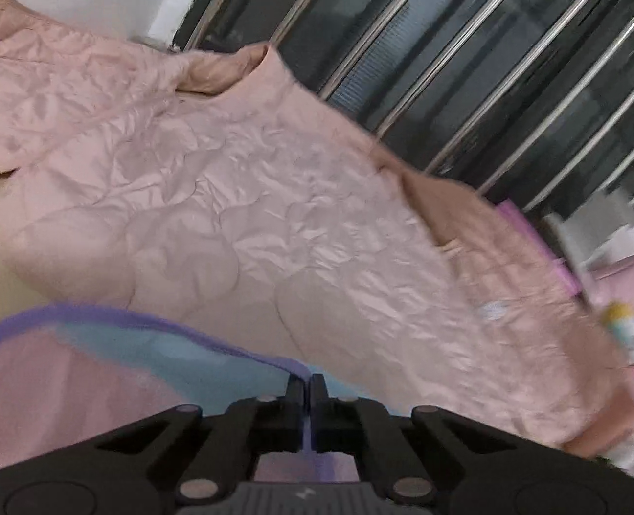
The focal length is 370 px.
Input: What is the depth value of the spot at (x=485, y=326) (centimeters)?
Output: 45 cm from the camera.
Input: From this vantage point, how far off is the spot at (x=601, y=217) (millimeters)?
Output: About 634 mm.
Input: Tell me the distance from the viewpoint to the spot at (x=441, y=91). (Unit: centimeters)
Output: I'd estimate 71 cm.
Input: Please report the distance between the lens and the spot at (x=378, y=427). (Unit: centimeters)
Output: Depth: 8 cm.
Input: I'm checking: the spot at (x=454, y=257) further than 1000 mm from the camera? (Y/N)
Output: N
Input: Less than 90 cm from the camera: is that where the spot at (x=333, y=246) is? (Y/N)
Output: Y
